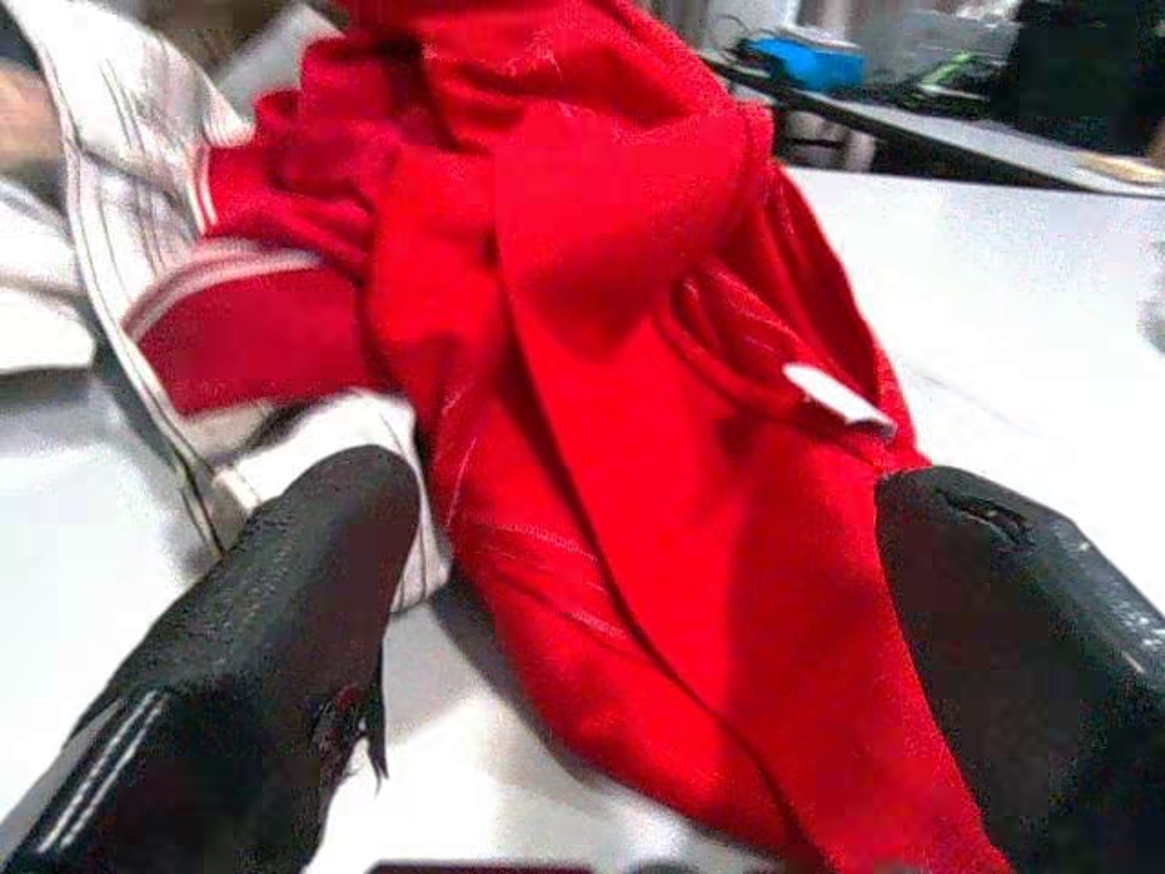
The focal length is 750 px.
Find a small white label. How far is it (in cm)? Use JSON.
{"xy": [834, 396], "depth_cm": 19.0}
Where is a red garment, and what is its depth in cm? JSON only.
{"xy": [559, 232], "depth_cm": 18.2}
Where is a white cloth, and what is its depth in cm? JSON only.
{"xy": [139, 110], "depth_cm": 29.0}
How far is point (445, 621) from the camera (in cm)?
17.1
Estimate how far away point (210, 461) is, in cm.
18.7
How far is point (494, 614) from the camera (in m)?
0.164
